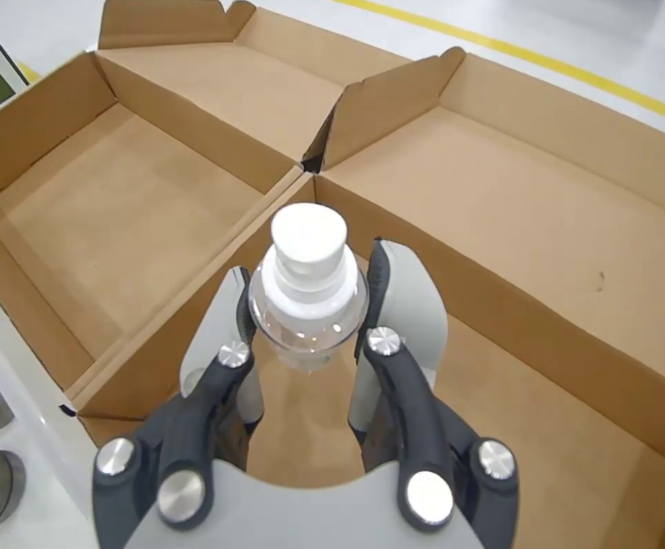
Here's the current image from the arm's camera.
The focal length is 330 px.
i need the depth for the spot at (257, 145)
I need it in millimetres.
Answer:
It's roughly 262 millimetres from the lens.
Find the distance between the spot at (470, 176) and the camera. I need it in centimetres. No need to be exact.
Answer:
26 centimetres, roughly.
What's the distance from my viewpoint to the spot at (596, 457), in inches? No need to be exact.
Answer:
8 inches or so.
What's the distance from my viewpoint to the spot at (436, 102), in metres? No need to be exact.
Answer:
Close to 0.34 metres.
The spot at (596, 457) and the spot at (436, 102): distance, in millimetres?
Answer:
Straight line: 331 millimetres.
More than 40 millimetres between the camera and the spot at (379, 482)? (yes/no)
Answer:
Yes.
